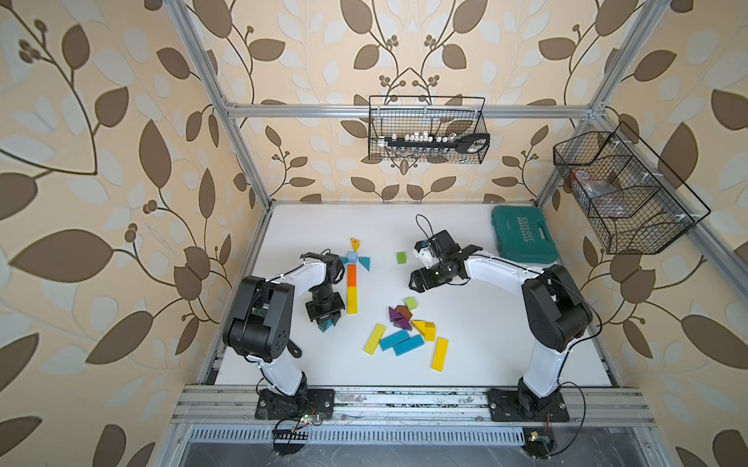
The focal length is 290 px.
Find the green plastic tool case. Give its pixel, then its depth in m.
(523, 234), 1.056 m
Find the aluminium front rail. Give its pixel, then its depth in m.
(606, 408), 0.760 m
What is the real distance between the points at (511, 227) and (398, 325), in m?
0.565
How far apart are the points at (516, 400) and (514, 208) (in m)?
0.688
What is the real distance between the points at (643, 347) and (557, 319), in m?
0.505
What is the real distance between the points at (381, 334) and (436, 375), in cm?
19.4
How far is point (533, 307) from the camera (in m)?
0.495
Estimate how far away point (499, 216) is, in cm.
111.9
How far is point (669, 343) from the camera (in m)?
0.699
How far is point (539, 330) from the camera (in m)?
0.520
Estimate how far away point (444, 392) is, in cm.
78.4
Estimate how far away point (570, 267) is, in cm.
108.0
